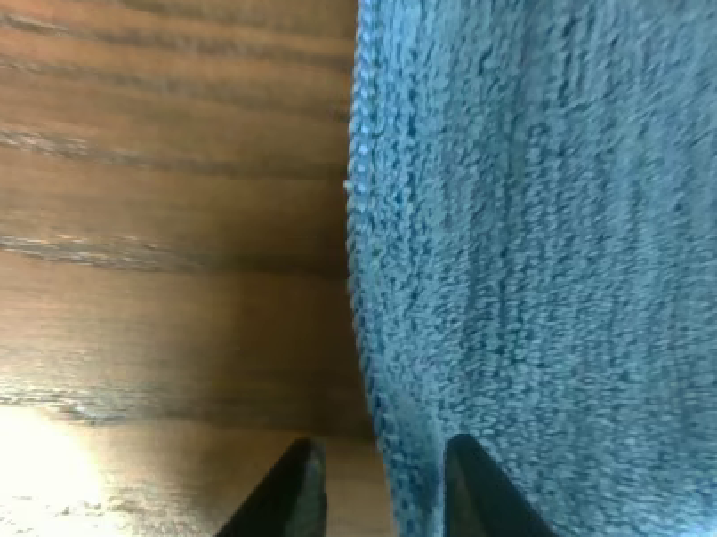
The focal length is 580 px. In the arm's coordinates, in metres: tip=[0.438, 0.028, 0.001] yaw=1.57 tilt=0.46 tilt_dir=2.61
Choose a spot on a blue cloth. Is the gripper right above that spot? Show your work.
Blue cloth: at (650, 185)
Going straight down, the gripper lands at: (376, 481)
Error right in the picture ≈ 0.051 m
Error up in the picture ≈ 0.051 m
Picture right, in the arm's axes = (cos(yaw), sin(yaw)) = (cos(1.57), sin(1.57)) = (0.001, 1.000)
Picture up, in the arm's axes = (-sin(yaw), cos(yaw)) = (-1.000, 0.001)
Move = error right × picture right + error up × picture up = 0.051 × (0.001, 1.000) + 0.051 × (-1.000, 0.001) = (-0.051, 0.051) m
New position = tip + move = (0.438, 0.028) + (-0.051, 0.051) = (0.387, 0.079) m
Length of the move = √((-0.051)² + 0.051²) = 0.072 m
Lined up (within 0.02 m)? 0.072 ≥ 0.02, so no
